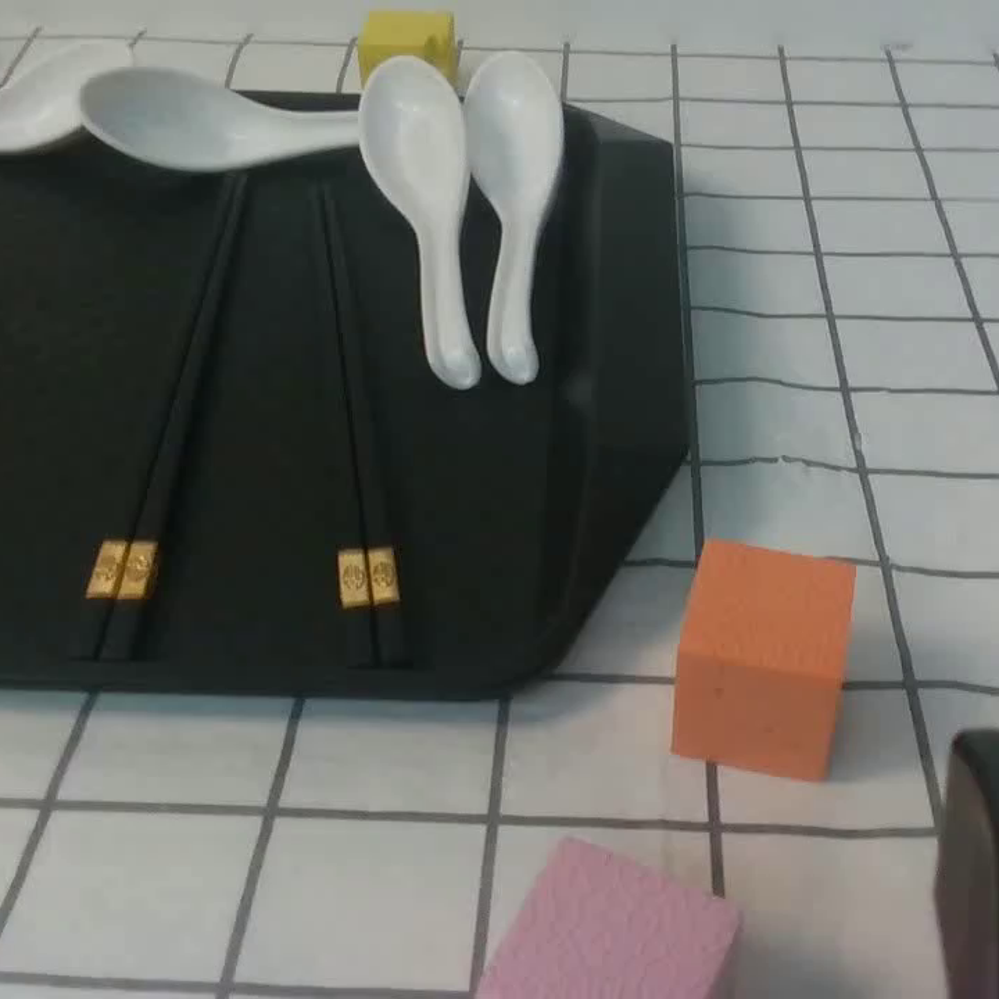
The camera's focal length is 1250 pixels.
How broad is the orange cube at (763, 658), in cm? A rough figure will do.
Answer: 3 centimetres, roughly.
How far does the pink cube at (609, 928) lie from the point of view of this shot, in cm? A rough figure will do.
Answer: The depth is 21 centimetres.
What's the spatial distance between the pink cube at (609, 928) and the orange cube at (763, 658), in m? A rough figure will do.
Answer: I'd say 0.06 metres.
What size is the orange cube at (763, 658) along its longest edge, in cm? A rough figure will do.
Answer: around 5 centimetres
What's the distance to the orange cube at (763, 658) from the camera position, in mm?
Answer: Roughly 246 millimetres from the viewpoint.
